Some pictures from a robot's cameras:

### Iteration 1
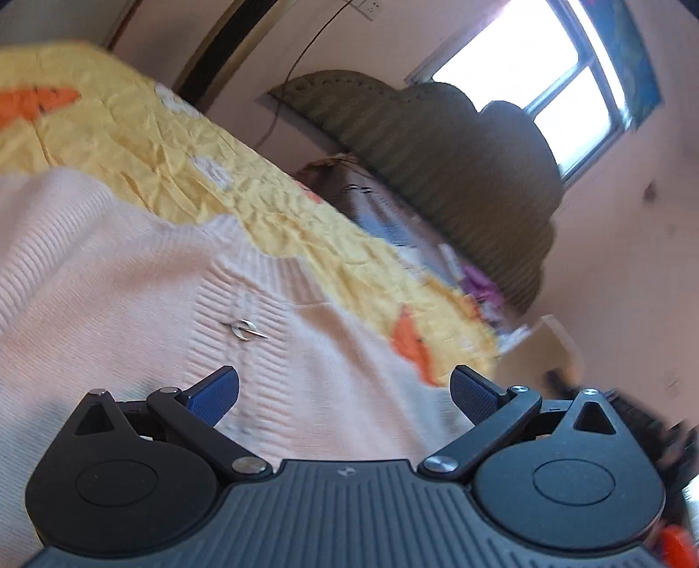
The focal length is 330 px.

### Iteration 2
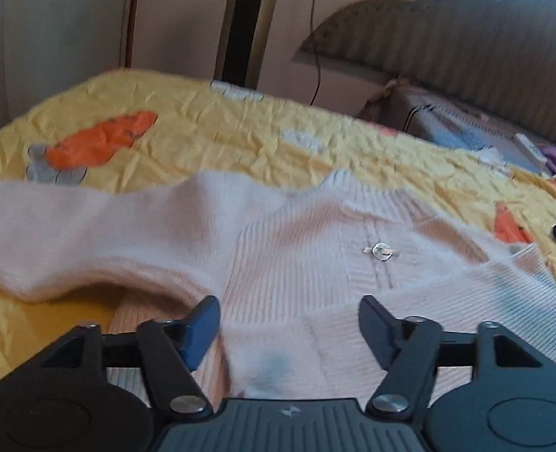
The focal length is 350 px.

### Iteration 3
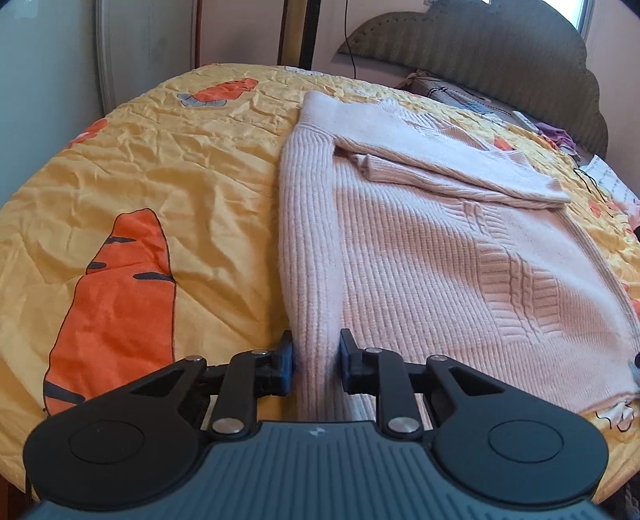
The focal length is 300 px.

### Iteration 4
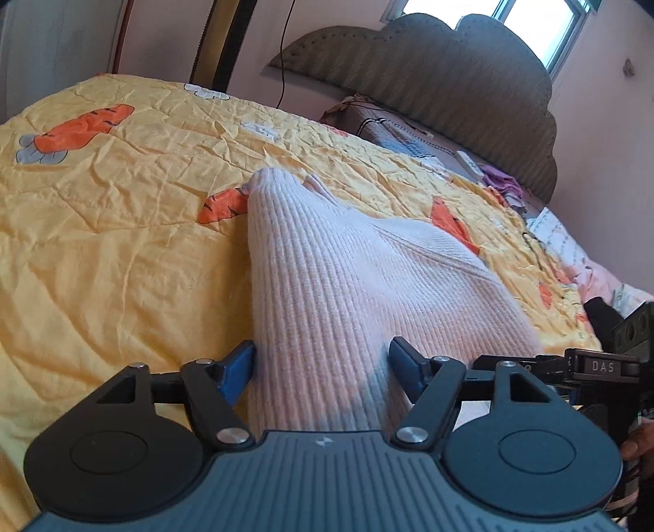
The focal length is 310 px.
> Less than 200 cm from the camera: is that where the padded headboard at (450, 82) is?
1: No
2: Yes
2
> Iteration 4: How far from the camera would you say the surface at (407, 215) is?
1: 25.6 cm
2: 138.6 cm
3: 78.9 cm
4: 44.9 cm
4
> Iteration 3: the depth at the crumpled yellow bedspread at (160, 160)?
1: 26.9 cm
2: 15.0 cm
1
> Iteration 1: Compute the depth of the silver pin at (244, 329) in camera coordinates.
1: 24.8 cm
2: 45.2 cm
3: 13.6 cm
1
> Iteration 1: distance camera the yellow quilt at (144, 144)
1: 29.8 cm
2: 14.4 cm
1
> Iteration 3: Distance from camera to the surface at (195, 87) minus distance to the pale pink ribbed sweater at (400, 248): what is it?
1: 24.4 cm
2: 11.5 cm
1
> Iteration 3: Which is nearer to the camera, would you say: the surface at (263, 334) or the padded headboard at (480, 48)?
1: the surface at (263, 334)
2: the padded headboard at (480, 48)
1
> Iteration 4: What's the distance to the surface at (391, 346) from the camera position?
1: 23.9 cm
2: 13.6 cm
2
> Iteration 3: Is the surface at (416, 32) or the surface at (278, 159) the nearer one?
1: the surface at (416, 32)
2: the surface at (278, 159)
2
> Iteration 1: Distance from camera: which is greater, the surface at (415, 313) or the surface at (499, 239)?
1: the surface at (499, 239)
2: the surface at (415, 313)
1
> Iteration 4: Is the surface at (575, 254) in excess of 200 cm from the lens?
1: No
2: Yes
1
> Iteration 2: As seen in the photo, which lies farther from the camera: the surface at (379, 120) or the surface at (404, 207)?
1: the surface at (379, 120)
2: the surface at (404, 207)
1
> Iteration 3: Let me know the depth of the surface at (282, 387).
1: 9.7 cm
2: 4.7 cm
1
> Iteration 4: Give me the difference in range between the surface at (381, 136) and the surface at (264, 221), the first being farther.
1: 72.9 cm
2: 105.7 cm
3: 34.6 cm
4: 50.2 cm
1
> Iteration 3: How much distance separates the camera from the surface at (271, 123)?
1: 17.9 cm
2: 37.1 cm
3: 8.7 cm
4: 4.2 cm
2
